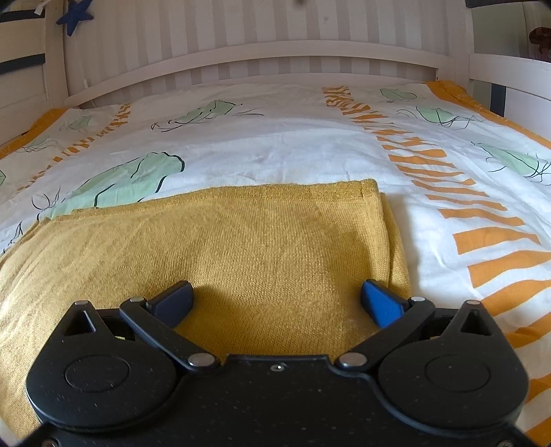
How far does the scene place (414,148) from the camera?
12.30 inches

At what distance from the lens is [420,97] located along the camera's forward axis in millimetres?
652

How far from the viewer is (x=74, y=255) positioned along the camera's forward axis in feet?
0.518

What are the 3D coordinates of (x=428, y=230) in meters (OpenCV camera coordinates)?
(0.102, 0.003, 0.154)

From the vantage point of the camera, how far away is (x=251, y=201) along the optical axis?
193 mm

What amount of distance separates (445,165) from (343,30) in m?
0.830

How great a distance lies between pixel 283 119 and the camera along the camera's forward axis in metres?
0.446

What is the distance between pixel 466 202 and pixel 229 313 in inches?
8.17

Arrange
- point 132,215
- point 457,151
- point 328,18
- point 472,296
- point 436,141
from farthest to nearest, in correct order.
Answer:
point 328,18, point 436,141, point 457,151, point 132,215, point 472,296

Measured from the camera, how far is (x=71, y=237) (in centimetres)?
18.1

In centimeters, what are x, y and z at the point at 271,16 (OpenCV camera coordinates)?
(-2.8, -80.2, 74.0)

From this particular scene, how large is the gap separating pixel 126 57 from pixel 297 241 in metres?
1.220

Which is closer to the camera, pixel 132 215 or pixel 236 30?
pixel 132 215

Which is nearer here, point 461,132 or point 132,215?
point 132,215

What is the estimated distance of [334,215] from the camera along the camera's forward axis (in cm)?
17.5

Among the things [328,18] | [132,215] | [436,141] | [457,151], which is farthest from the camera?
[328,18]

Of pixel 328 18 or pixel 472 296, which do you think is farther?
pixel 328 18

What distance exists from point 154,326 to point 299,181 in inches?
7.53

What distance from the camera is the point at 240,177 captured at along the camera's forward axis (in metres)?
0.254

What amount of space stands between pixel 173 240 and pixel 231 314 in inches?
2.82

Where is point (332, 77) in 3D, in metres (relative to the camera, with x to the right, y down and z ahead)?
(0.201, -0.555, 0.830)

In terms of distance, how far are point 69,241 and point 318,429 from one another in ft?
0.801

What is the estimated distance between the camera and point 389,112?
0.514m
